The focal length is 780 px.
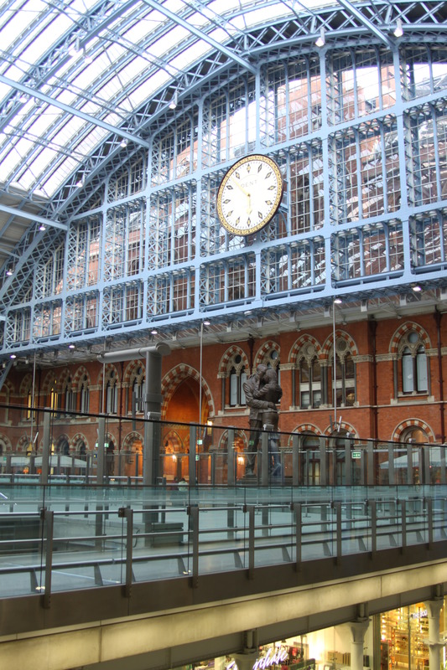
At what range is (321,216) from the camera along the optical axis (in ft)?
122

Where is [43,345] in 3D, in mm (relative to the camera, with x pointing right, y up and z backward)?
(-11449, -666, -49438)

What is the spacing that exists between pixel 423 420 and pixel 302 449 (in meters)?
23.0

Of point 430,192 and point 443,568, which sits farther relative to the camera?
point 430,192

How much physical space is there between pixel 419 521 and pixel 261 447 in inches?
168

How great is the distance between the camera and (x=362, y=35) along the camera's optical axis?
117 feet

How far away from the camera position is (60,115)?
143 feet

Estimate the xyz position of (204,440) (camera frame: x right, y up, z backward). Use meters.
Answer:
(-0.25, -1.38, -10.11)

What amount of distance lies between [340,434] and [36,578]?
31.0 meters

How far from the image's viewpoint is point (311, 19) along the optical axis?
3669 cm

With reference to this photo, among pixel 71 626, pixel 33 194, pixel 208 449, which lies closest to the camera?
pixel 71 626

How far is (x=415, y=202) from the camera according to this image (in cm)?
3338

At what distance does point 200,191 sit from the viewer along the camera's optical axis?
4169cm

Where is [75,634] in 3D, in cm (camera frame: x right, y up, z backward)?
(-142, -289, -751)

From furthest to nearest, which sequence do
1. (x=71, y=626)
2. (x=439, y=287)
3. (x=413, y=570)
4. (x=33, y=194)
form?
1. (x=33, y=194)
2. (x=439, y=287)
3. (x=413, y=570)
4. (x=71, y=626)

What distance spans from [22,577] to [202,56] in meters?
37.6

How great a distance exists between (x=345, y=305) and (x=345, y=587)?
25.3m

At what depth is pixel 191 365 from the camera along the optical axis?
148ft

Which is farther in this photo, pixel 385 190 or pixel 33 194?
pixel 33 194

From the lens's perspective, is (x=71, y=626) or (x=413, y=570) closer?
(x=71, y=626)

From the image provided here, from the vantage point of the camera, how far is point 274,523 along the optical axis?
10539 mm

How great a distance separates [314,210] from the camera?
37.0m

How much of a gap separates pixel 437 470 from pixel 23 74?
32.0 metres
